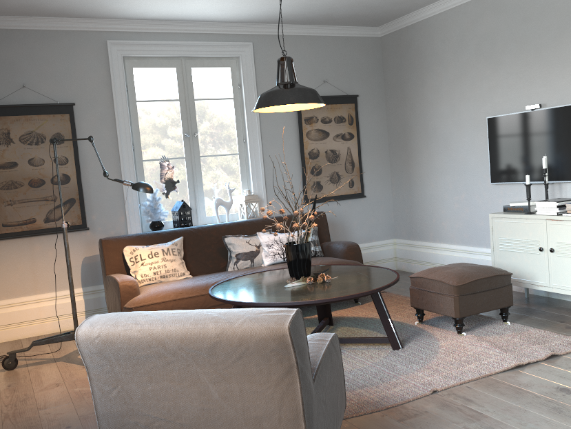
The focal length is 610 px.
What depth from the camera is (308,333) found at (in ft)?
15.1

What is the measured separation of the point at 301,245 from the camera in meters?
4.09

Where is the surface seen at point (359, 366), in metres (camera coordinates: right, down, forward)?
(0.46, 0.94, 3.77)

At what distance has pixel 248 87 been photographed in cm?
621

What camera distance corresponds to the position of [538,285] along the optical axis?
4598 mm

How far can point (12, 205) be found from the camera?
526cm

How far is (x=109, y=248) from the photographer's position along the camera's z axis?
5.07 meters

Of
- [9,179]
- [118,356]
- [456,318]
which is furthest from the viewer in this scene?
[9,179]

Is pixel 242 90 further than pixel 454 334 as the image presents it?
Yes

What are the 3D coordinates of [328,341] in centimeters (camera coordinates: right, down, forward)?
(18, 52, 249)

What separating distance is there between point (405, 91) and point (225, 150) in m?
2.07

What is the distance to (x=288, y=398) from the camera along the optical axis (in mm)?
2012

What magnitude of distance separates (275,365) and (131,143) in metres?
4.15

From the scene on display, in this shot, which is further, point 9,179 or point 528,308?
point 9,179

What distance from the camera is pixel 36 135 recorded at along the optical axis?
17.5 feet

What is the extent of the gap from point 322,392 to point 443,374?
57.9 inches

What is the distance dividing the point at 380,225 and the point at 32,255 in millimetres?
3678

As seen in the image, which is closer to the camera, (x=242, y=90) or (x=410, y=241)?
(x=242, y=90)

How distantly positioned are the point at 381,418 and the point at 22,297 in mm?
3633

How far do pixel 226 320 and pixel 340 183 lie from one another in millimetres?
4798

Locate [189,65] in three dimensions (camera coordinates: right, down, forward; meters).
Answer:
(-0.93, -1.45, 5.99)

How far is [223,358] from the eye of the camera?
6.61 ft

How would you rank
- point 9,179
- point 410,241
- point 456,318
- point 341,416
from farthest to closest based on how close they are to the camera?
point 410,241
point 9,179
point 456,318
point 341,416
